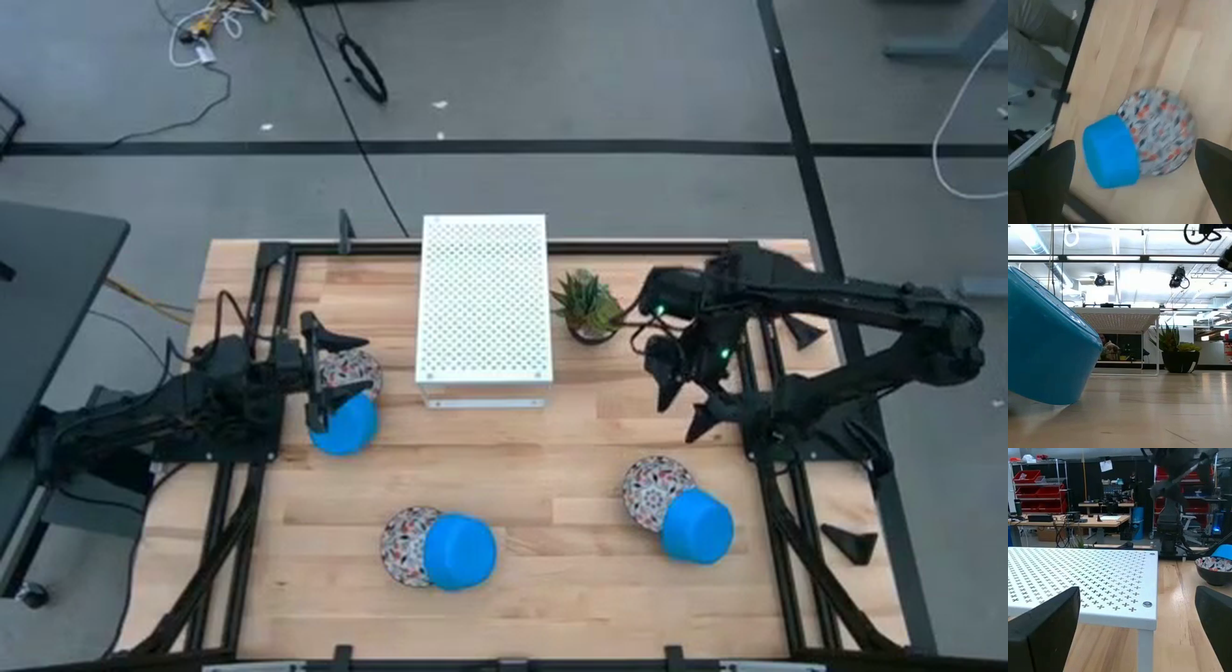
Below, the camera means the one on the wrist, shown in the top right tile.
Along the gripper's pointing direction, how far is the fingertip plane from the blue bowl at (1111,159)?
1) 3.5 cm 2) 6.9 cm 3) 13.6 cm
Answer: 3
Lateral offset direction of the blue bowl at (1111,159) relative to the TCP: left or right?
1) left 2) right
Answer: 1
